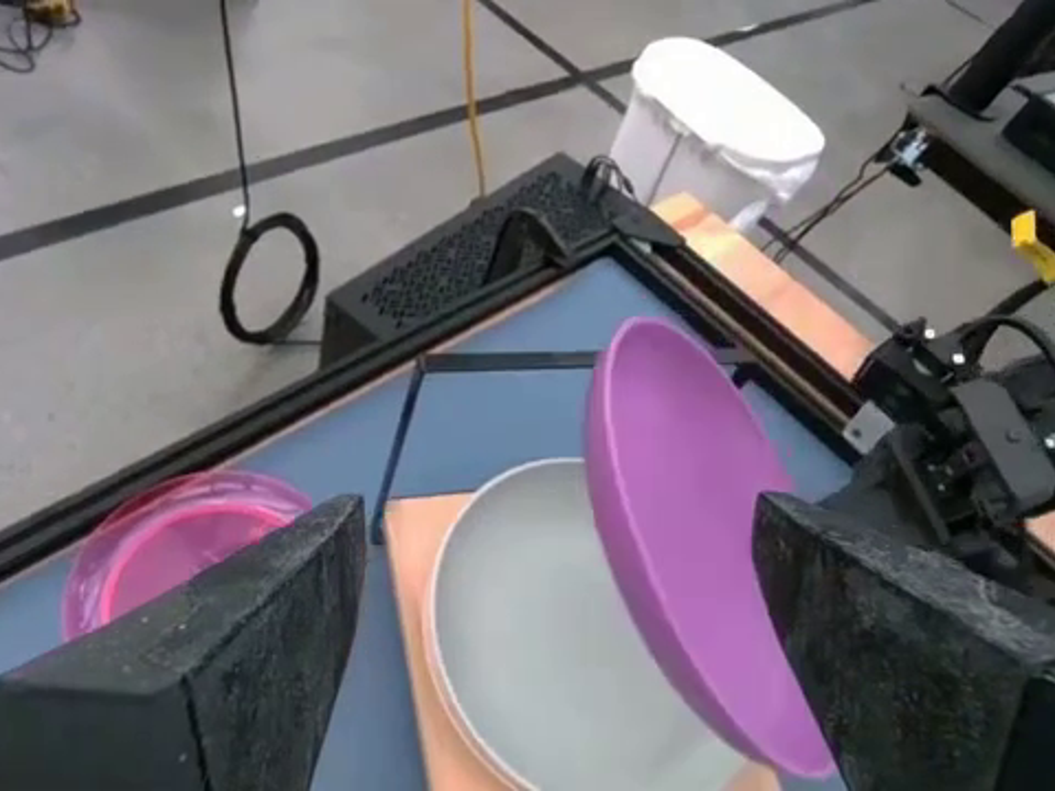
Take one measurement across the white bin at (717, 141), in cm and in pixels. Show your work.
Actual size ≈ 41.7 cm
Opposite edges: (628, 110), (817, 161)
Size in pixels = √((817 − 628)² + (161 − 110)²) = 196 px
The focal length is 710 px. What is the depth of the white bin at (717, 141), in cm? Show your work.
Depth = focal length × actual size / size in pixels = 710 × 41.7 / 196 = 151.1 cm
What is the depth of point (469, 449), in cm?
53.9
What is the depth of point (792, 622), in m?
0.098
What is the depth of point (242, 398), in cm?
156.6
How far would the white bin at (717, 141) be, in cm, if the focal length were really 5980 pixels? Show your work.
Depth = focal length × actual size / size in pixels = 5980 × 41.7 / 196 = 1272.3 cm
